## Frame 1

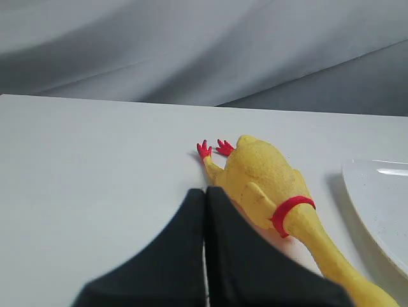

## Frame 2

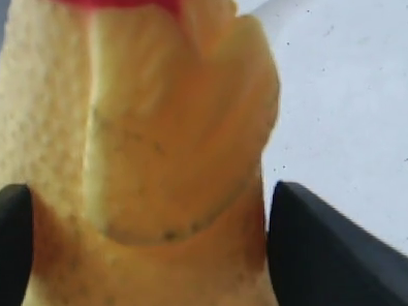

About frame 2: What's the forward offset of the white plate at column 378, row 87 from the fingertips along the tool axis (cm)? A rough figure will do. 21 cm
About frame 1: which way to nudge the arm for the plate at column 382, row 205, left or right right
